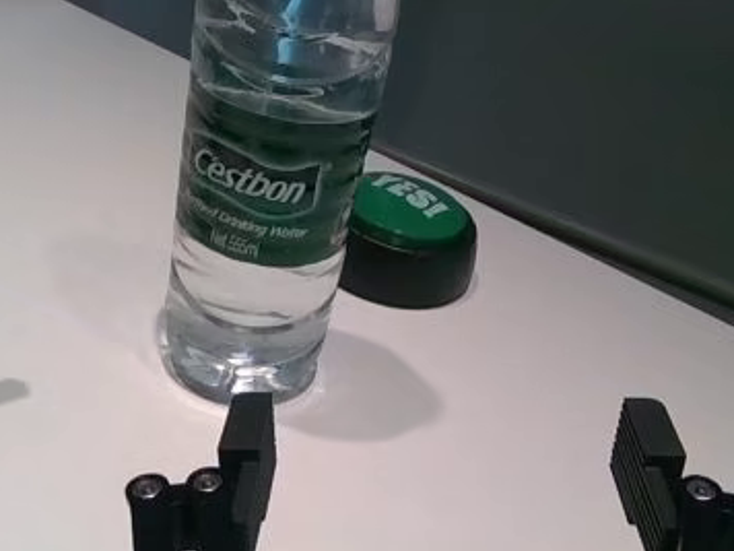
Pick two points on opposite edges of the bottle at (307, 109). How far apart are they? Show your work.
Real span ≈ 5.5 cm
Opposite edges: (188, 95), (374, 117)
Span in pixels = √((374 − 188)² + (117 − 95)²) = 187 px
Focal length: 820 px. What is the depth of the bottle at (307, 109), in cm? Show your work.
Distance from the camera = focal length × real span / span in pixels = 820 × 5.5 / 187 = 24.1 cm
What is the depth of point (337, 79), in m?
0.23
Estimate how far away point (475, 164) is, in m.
0.82
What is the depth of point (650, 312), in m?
0.43
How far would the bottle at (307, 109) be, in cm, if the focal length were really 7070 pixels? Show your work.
Distance from the camera = focal length × real span / span in pixels = 7070 × 5.5 / 187 = 207.9 cm
